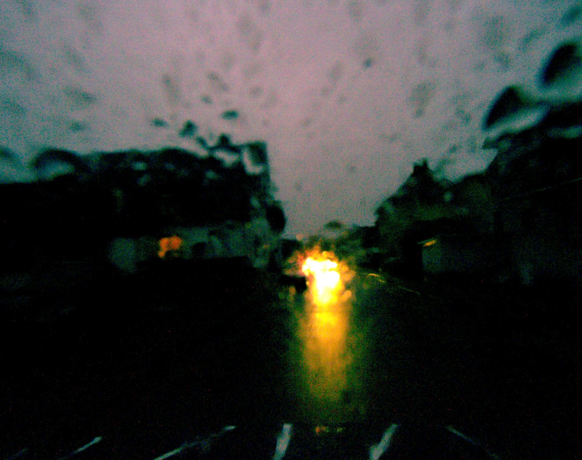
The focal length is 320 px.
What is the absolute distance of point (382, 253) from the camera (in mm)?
43239

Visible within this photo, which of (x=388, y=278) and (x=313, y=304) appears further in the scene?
(x=388, y=278)

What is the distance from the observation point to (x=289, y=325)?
327 inches

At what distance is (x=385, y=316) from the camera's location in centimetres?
934

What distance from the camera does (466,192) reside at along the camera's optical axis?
1363 inches

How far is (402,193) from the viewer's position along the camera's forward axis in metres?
35.6

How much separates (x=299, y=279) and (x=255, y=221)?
5101 millimetres

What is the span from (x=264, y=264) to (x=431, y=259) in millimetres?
12114

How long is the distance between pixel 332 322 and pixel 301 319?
1.03 m

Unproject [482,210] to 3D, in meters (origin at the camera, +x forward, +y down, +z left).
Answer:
(17.95, -1.03, -10.67)

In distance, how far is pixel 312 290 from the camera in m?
17.9

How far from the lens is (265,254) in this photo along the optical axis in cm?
2540

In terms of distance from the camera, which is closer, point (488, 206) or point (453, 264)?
point (453, 264)

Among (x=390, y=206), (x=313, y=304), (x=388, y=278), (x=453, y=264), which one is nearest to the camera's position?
(x=313, y=304)

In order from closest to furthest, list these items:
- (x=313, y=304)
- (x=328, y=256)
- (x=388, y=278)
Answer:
(x=313, y=304) < (x=388, y=278) < (x=328, y=256)

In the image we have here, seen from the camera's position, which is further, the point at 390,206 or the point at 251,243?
the point at 390,206

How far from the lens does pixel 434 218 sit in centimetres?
3462

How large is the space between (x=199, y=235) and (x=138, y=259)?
4017 mm

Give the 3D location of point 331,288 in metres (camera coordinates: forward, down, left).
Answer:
(18.79, 3.52, -2.41)

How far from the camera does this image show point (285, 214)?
4755 centimetres

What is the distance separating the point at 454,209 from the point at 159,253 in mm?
29853

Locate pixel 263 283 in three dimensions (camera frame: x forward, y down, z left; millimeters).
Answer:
(22075, 3803, 1946)

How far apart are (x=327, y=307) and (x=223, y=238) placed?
27.4ft
